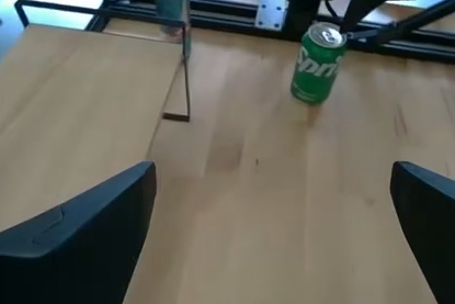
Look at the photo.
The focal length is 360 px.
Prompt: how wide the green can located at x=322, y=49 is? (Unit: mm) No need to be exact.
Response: Approximately 58 mm

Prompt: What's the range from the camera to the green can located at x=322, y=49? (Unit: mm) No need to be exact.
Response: Approximately 487 mm

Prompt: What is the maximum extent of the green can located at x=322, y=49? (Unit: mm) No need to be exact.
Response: Approximately 125 mm

